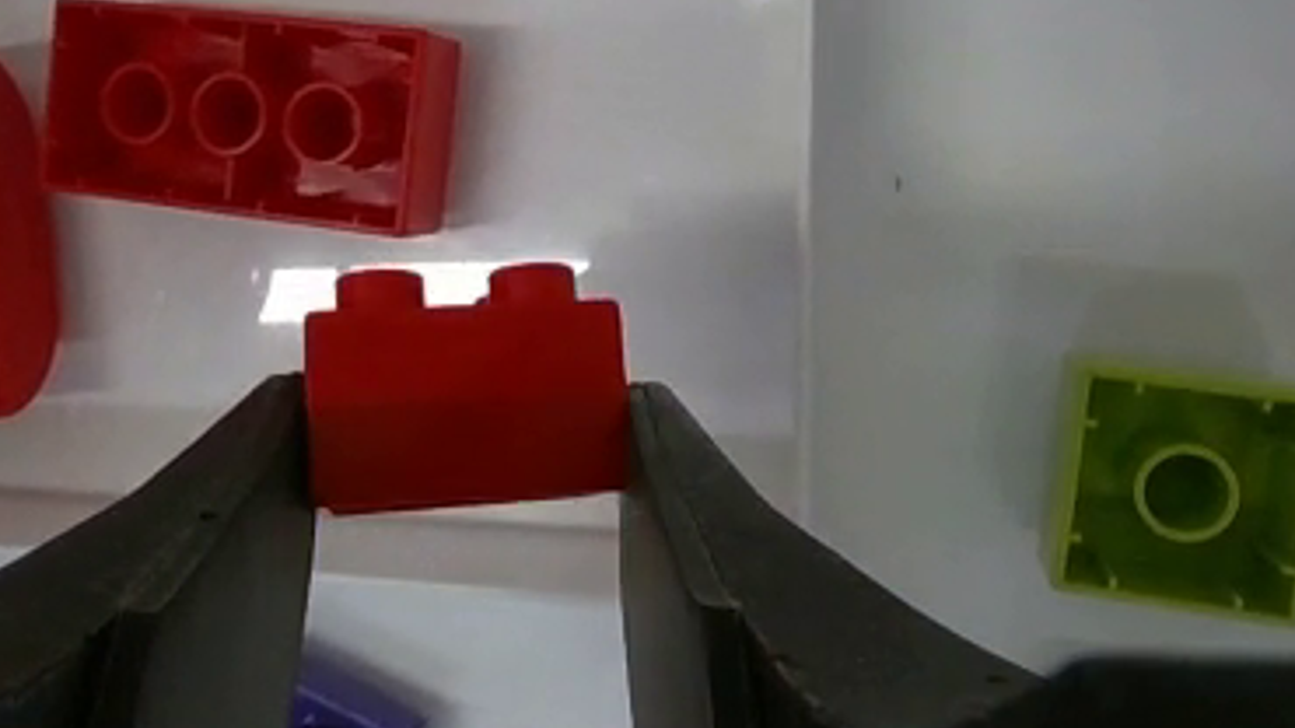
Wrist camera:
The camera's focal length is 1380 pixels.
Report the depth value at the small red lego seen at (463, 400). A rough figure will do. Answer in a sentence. From where the picture was taken, the small red lego seen at (463, 400) is about 5 inches away.
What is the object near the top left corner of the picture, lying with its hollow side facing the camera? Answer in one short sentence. It is a red toy building brick turned upside down.
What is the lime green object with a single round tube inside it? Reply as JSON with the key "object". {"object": "toy building brick"}
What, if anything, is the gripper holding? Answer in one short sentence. The gripper is holding a red toy brick.
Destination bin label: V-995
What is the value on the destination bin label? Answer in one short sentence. The destination bin label is V-995.
